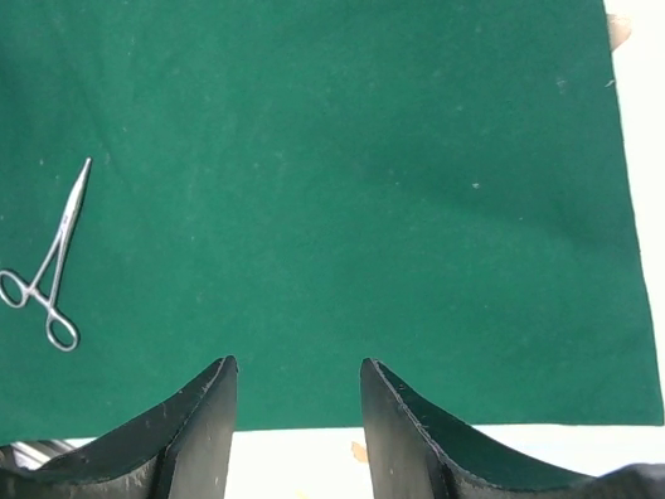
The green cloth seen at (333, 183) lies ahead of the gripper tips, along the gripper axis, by 4.2 in.
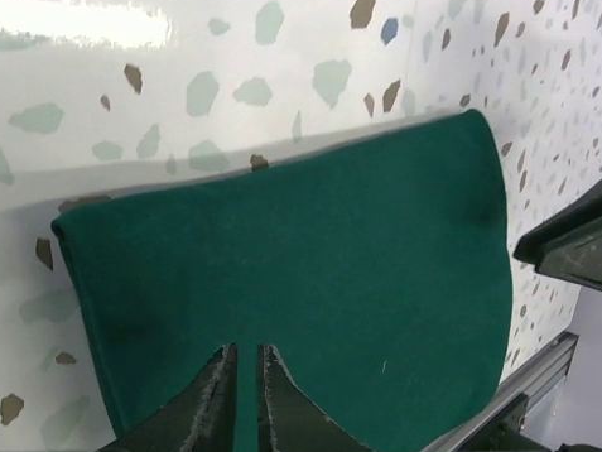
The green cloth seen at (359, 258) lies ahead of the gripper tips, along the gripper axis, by 3.2 in.
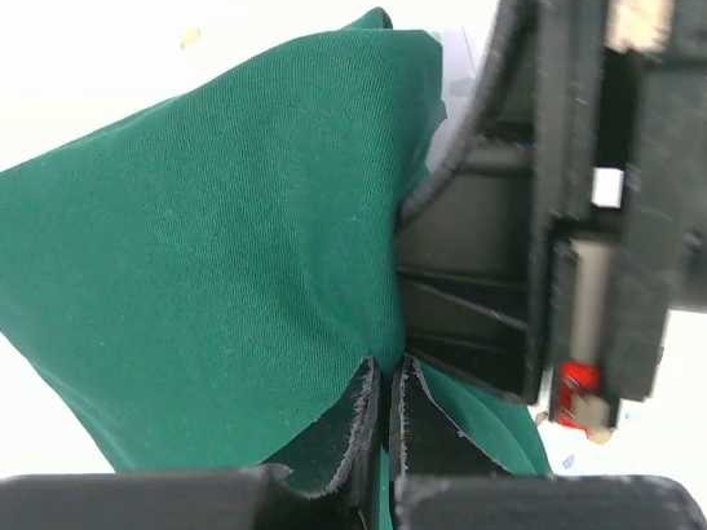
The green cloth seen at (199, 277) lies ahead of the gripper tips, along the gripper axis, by 1.0 in.
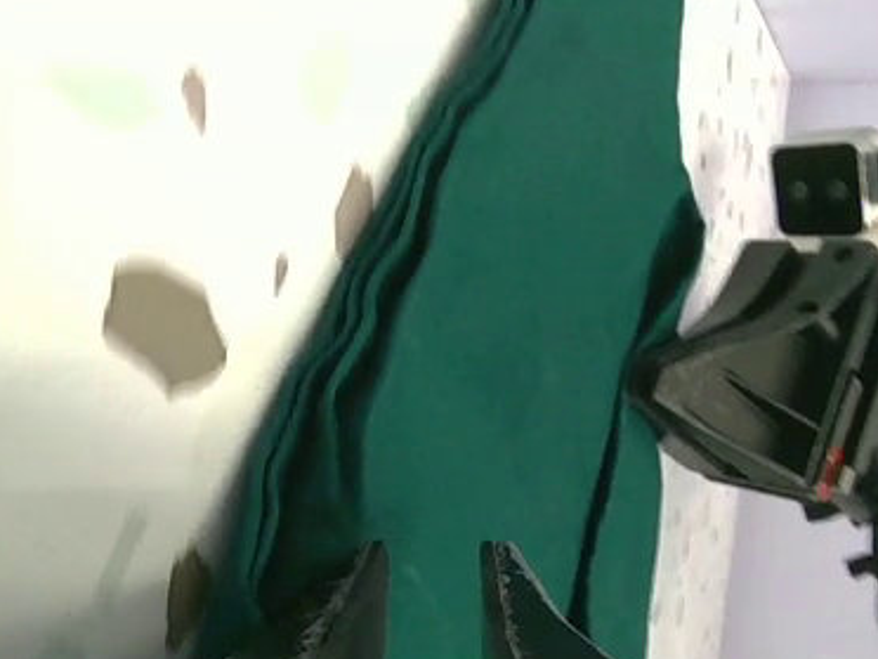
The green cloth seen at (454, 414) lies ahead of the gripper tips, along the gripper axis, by 1.3 in.
